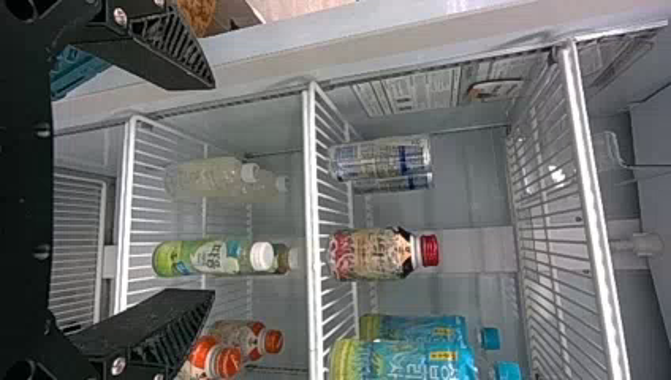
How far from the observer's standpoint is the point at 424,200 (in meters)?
0.699

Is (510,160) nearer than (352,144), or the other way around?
(352,144)

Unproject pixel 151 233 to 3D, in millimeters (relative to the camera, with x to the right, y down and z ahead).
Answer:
(-289, 69, 521)

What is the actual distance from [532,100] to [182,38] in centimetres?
48.1

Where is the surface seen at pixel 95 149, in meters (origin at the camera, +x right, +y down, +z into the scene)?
(-0.494, -0.078, 0.687)

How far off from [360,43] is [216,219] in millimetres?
472

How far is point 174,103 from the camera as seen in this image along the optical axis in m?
0.491

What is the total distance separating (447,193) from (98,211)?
3.015 ft

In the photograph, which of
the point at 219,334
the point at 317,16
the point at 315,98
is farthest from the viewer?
the point at 219,334

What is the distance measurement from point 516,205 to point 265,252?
0.453 m

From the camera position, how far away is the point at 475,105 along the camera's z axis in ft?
1.793

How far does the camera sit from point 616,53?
39.5 centimetres

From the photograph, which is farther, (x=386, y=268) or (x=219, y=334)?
(x=219, y=334)

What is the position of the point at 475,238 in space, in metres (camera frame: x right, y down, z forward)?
(0.255, 0.094, 0.650)

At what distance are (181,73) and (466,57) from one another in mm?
342

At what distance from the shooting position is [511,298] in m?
0.628

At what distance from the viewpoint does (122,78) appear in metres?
0.432

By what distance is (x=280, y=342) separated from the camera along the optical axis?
1.973ft

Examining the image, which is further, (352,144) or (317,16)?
(352,144)

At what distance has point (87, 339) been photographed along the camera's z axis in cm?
11.3

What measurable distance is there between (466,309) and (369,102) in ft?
1.408

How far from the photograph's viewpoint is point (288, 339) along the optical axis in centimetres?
73.6

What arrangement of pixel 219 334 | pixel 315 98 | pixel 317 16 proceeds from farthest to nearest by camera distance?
pixel 219 334 > pixel 315 98 > pixel 317 16
